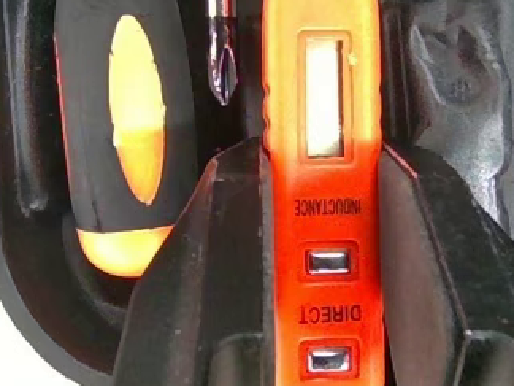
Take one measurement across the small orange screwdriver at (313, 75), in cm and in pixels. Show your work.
True span ≈ 1.7 cm
Edge pixels: (263, 77), (379, 74)
Apparent span = √((379 - 263)² + (77 - 74)²) = 116 px
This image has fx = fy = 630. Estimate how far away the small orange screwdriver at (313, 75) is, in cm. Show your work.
Depth = focal length · true span / apparent span = 630 · 1.7 / 116 = 9.2 cm
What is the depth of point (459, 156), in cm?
10.8
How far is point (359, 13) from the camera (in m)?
0.09
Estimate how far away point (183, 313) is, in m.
0.06
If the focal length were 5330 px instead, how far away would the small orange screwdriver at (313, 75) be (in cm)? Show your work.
Depth = focal length · true span / apparent span = 5330 · 1.7 / 116 = 78.1 cm
